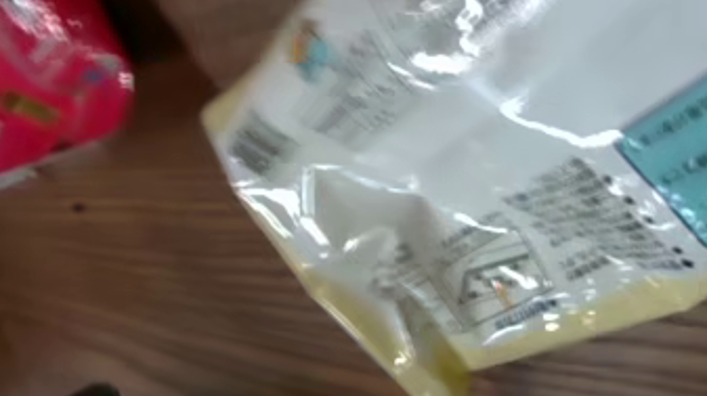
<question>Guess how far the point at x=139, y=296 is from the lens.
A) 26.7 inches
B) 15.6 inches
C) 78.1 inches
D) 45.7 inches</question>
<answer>B</answer>
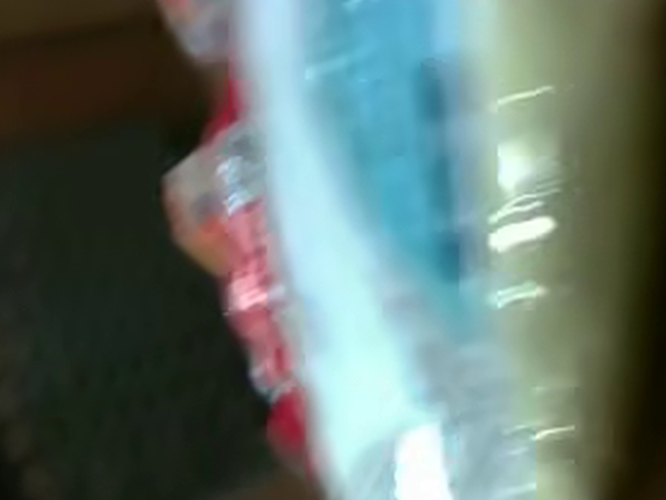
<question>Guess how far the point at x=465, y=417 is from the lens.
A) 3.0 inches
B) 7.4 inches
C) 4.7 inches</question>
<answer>C</answer>
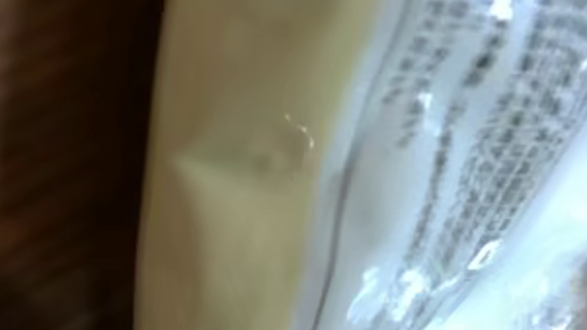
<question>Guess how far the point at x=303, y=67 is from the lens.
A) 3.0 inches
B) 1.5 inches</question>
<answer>A</answer>
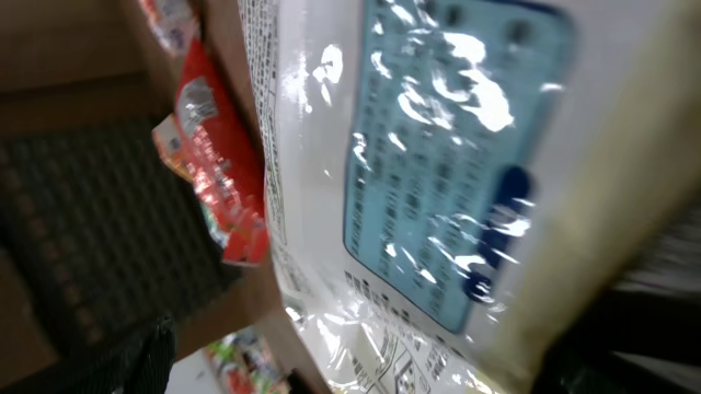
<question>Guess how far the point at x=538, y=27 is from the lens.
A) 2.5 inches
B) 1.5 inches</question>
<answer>A</answer>
